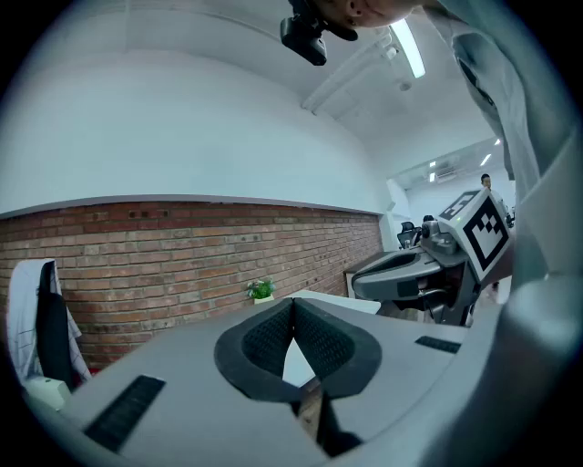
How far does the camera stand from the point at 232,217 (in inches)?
35.09

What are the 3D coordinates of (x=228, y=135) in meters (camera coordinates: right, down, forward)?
(-0.451, -0.682, 0.810)

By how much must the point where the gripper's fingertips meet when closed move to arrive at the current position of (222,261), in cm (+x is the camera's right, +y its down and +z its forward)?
(-43.7, 13.1, 68.3)

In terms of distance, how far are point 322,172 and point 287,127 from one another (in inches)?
23.94

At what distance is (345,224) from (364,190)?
0.859 meters

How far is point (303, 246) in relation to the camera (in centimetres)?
122.8

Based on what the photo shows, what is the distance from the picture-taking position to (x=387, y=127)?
2596mm

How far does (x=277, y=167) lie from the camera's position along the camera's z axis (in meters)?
1.028

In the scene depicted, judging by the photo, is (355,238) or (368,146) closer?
(355,238)

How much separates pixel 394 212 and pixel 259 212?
341.7cm

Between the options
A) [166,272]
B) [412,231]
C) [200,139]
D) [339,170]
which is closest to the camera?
[166,272]

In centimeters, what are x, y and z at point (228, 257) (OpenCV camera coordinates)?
(-40.3, 16.5, 81.9)

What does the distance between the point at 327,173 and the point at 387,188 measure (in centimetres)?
223.0

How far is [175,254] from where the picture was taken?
634 millimetres

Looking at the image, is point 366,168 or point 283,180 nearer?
point 283,180

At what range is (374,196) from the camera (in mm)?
2404

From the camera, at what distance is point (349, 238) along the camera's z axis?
1.764 metres

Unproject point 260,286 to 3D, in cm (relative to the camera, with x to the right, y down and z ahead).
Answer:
(-19.4, 34.7, 82.0)

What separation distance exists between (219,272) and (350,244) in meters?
1.564

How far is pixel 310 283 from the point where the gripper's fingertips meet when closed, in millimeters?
1162

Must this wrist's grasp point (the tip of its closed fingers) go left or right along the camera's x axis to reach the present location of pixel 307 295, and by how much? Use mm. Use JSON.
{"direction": "right", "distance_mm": 106}

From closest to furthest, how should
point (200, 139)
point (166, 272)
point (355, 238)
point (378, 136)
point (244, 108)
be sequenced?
1. point (166, 272)
2. point (200, 139)
3. point (244, 108)
4. point (355, 238)
5. point (378, 136)

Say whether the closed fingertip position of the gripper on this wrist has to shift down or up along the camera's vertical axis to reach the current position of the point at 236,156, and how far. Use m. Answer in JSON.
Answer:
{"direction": "up", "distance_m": 0.560}

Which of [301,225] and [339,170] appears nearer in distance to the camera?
[301,225]

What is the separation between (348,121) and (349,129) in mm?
239

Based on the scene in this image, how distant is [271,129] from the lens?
107.9 cm

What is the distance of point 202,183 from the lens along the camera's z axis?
670 mm
